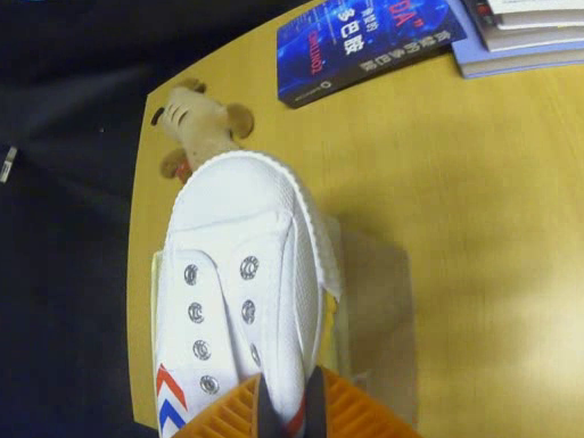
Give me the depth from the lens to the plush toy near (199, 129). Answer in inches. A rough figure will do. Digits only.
21
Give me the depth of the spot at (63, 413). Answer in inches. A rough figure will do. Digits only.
29
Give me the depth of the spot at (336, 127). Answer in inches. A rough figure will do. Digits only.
18
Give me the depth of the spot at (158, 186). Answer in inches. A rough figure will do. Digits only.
27
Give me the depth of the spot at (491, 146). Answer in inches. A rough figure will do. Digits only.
14
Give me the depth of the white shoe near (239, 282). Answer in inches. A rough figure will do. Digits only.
6
